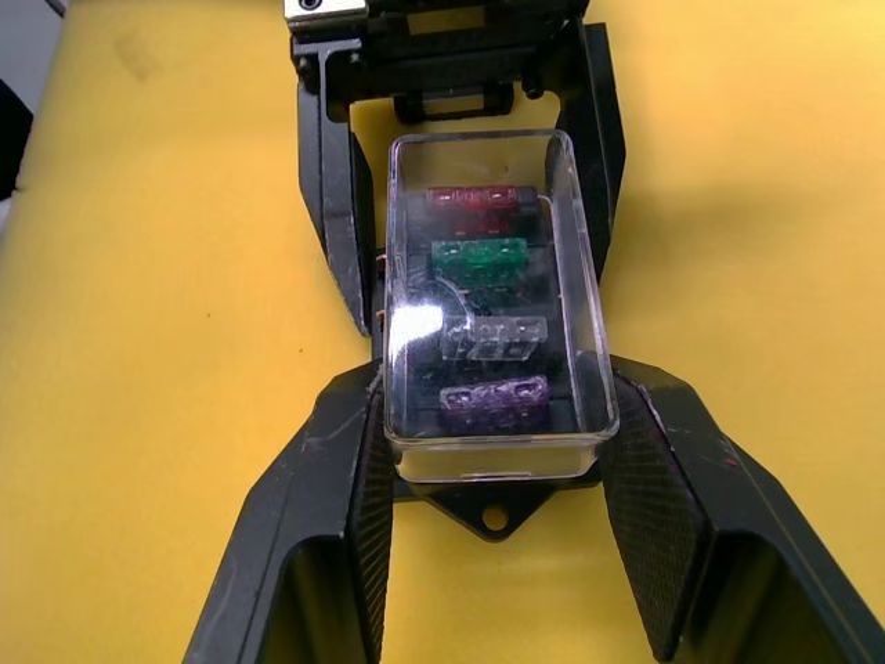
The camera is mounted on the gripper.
[request] Looking at this picture, how long is the green fuse at x=465, y=262?
A. 1.9cm
B. 4.0cm
[reply] A. 1.9cm
[request] Could you estimate how far the green fuse at x=465, y=262 is from the camera?
A. 22.1cm
B. 15.3cm
C. 10.6cm
[reply] C. 10.6cm
[request] Tell me how far into the scene the purple fuse at x=502, y=407 sits, measured from the camera.
A. 20.2cm
B. 9.1cm
C. 30.3cm
D. 13.5cm
[reply] B. 9.1cm
